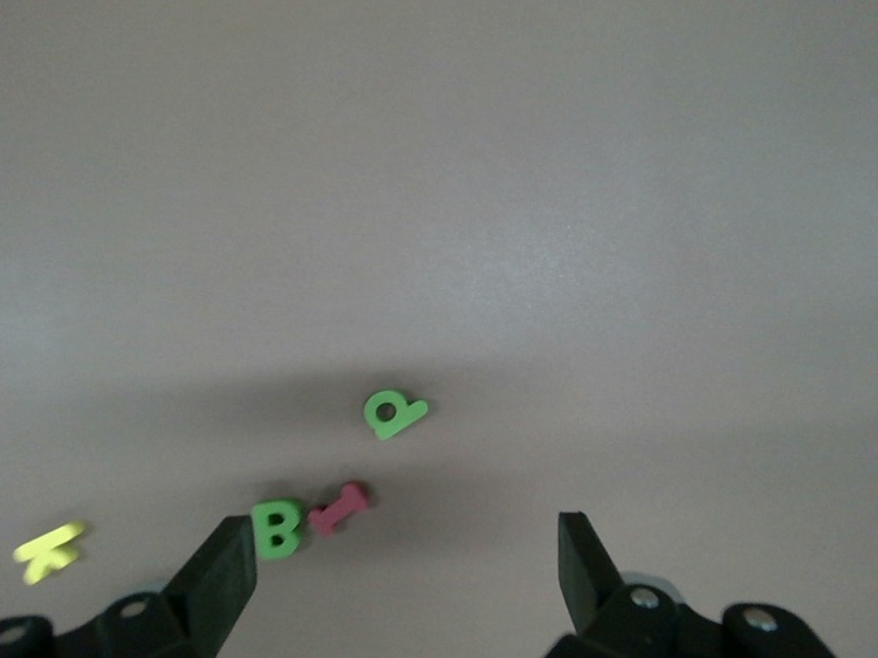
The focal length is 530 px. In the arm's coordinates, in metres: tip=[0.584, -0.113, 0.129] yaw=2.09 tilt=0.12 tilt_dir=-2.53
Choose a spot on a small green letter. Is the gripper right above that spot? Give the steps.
Small green letter: at (388, 414)
Where the gripper would land: (423, 438)
Offset right in the image ≈ -0.020 m
Offset up in the image ≈ 0.014 m
Image right, in the arm's axes = (cos(yaw), sin(yaw)) = (cos(2.09), sin(2.09)) = (-0.496, 0.868)
Image up, in the arm's axes = (-sin(yaw), cos(yaw)) = (-0.868, -0.496)
Move = offset right × image right + offset up × image up = -0.020 × (-0.496, 0.868) + 0.014 × (-0.868, -0.496) = (-0.002, -0.024) m
Goal = tip + move = (0.584, -0.113) + (-0.002, -0.024) = (0.582, -0.137) m
Length of the move = √((-0.002)² + (-0.024)²) = 0.024 m
Lined up (within 0.02 m)? 0.024 ≥ 0.02, so no
